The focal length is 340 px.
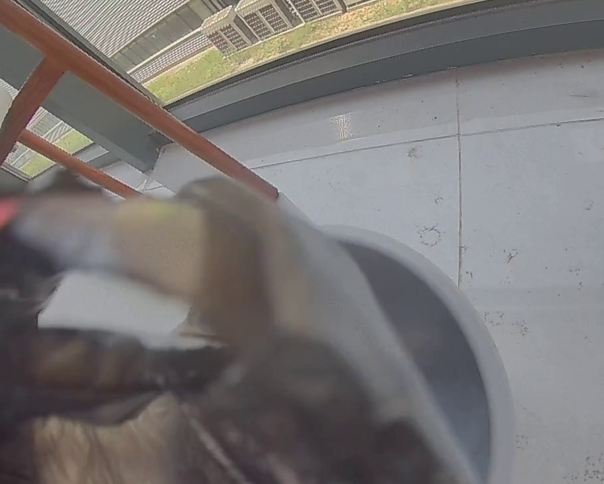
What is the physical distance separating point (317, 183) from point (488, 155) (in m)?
0.268

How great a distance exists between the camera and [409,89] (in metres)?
0.518

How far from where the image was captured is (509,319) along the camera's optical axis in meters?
0.333

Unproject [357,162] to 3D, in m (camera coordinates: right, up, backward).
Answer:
(0.086, 0.124, -0.524)

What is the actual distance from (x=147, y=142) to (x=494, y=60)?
2.802ft

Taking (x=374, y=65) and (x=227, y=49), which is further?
(x=227, y=49)

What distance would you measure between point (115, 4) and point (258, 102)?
1.247 feet

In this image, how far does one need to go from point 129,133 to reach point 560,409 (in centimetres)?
102.8

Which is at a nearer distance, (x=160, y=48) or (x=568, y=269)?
(x=568, y=269)

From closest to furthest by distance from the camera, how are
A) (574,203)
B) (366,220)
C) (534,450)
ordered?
(534,450), (574,203), (366,220)

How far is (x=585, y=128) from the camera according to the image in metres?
0.338

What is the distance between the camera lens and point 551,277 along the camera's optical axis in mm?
320

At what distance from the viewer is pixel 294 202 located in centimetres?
56.8

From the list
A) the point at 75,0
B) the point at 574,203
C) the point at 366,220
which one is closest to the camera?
the point at 574,203

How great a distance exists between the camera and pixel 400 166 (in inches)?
18.86

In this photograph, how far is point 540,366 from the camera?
29.8 centimetres

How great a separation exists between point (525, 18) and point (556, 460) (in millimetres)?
568

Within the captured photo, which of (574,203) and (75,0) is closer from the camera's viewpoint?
(574,203)

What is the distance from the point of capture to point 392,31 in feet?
1.686

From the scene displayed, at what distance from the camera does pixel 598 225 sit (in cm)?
30.3

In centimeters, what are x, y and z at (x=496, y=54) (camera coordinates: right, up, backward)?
(29.1, 28.3, -42.3)

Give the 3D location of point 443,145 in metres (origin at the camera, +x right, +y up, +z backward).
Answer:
(0.200, 0.137, -0.450)

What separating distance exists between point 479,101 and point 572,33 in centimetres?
17.6
